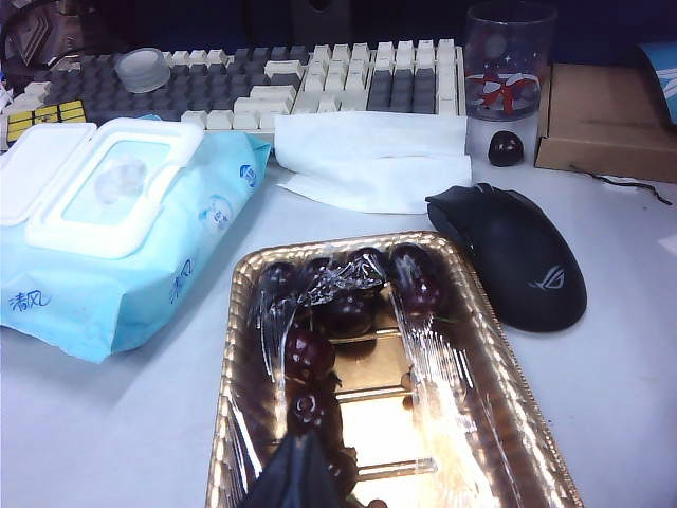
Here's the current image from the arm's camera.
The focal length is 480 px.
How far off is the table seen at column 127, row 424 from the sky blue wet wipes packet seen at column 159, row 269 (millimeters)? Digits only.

82

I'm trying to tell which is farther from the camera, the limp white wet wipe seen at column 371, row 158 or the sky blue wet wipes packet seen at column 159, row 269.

limp white wet wipe

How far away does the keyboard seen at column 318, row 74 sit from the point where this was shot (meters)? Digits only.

0.452

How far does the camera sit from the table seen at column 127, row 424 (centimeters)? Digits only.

24.0

